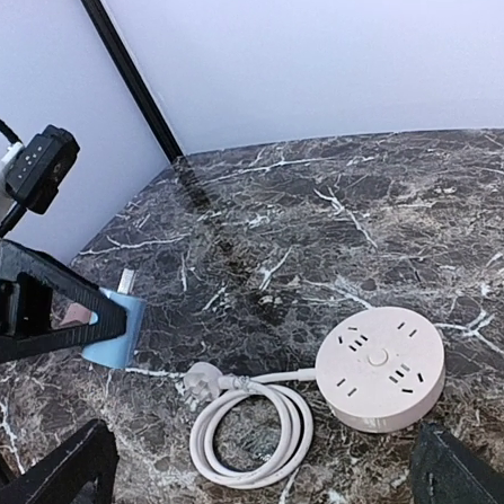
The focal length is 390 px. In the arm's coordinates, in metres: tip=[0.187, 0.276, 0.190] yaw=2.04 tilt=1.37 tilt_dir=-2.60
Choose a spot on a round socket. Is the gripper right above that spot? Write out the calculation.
Round socket: at (380, 362)
Going straight down, the gripper lands: below the picture
Gap right in the picture ≈ 0.032 m
Gap up in the picture ≈ 0.121 m
Picture right, in the arm's axes = (cos(yaw), sin(yaw)) = (cos(2.04), sin(2.04)) = (-0.452, 0.892)
Picture up, in the arm's axes = (-sin(yaw), cos(yaw)) = (-0.892, -0.452)
Move = gap right × picture right + gap up × picture up = 0.032 × (-0.452, 0.892) + 0.121 × (-0.892, -0.452) = (-0.122, -0.026) m
Target = tip + move = (0.187, 0.276) + (-0.122, -0.026) = (0.065, 0.250) m
Length of the move = √((-0.122)² + (-0.026)²) = 0.125 m
Lined up (within 0.02 m)? 0.125 ≥ 0.02, so no
